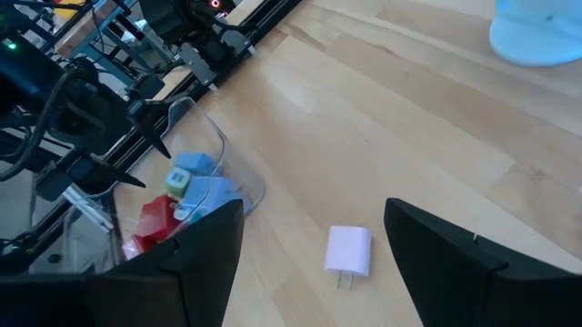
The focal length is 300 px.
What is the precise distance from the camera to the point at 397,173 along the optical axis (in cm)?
33.1

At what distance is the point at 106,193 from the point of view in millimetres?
596

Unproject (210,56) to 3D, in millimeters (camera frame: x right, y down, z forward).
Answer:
(-153, -203, 566)

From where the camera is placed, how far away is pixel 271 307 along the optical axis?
32.8cm

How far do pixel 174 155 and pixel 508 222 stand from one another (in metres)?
0.510

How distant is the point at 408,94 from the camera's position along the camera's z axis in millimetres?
372

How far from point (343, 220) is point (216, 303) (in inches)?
10.64

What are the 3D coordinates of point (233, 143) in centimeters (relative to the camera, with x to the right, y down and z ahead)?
(-9.4, -3.0, 48.9)

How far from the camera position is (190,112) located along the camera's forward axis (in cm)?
59.7

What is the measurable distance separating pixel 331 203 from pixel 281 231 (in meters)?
0.072

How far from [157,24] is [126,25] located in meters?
2.683

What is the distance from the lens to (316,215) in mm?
354

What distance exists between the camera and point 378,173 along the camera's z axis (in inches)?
13.47

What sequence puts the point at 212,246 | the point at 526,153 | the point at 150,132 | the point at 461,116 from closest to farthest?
1. the point at 212,246
2. the point at 526,153
3. the point at 461,116
4. the point at 150,132

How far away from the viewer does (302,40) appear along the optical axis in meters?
0.531

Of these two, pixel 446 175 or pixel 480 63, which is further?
pixel 480 63

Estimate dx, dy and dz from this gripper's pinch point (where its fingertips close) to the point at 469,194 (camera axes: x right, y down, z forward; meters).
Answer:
(0.165, 0.014, 0.177)

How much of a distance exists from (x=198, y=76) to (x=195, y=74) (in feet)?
0.033

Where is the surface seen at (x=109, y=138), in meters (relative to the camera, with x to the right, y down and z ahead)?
(-0.198, -0.026, 0.322)

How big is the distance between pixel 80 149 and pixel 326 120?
0.990ft

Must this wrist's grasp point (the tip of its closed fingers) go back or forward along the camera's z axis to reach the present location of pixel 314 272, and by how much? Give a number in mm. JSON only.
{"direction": "forward", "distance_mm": 214}

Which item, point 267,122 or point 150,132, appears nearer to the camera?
point 150,132

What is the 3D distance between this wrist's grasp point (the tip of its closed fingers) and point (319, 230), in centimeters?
24.3

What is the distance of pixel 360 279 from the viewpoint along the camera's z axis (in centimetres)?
29.8

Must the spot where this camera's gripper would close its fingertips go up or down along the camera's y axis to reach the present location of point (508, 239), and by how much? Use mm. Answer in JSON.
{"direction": "down", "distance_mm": 49}

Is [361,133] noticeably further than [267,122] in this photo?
No

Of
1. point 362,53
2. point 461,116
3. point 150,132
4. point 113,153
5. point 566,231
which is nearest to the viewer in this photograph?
point 566,231
